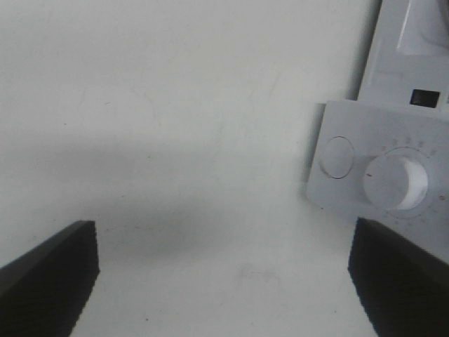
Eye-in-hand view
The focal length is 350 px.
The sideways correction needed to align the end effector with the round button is 99 mm to the right.
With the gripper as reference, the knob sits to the right.
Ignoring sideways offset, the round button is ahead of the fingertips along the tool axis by 172 mm.
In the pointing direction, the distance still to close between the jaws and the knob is 101 mm.
